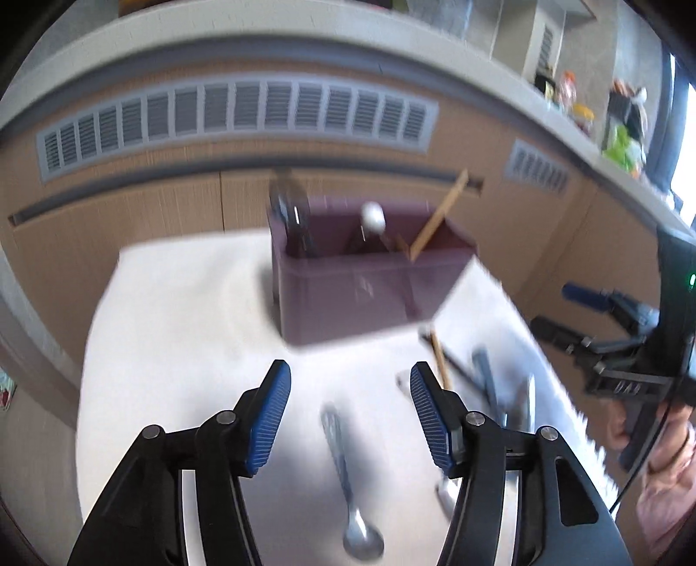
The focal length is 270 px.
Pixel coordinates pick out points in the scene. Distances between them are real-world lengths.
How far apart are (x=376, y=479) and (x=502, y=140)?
1.734 feet

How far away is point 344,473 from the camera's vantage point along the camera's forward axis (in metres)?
0.173

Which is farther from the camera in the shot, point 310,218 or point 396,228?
point 396,228

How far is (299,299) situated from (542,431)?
17.0 centimetres

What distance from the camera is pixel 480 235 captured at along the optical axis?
52.8 centimetres

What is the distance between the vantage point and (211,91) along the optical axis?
209 millimetres

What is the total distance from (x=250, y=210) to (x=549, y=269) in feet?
2.712

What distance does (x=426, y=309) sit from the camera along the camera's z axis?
0.898ft

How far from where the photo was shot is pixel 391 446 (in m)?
0.195

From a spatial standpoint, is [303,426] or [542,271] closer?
[303,426]

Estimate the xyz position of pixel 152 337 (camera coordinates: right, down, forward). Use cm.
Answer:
(-19.9, 4.3, 21.4)

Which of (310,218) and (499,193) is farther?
(499,193)

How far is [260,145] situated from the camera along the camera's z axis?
0.281 m

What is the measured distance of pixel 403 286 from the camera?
22.3cm

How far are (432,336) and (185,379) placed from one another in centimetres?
25.5

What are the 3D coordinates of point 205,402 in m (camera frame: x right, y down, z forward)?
(-0.121, 0.091, 0.188)

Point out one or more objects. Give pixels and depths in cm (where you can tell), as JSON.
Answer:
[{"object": "wooden chopstick", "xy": [440, 357], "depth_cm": 26.5}, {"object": "purple organizer box", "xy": [366, 295], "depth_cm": 21.3}, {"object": "metal spoon", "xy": [363, 540]}, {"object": "white worktop", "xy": [174, 313], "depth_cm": 24.1}]

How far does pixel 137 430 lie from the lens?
0.149m
